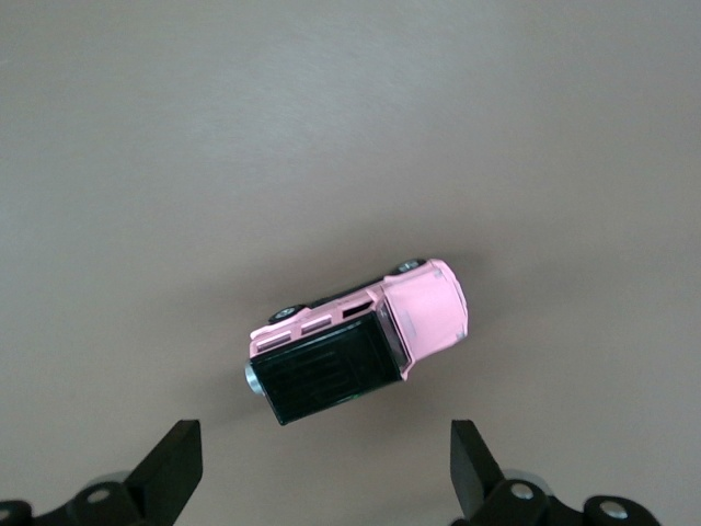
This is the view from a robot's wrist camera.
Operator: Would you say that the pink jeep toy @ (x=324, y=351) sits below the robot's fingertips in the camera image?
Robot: No.
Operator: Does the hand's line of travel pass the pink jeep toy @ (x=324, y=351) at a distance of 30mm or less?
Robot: yes
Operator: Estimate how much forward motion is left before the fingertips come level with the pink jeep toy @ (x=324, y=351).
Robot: It's 5.9cm.
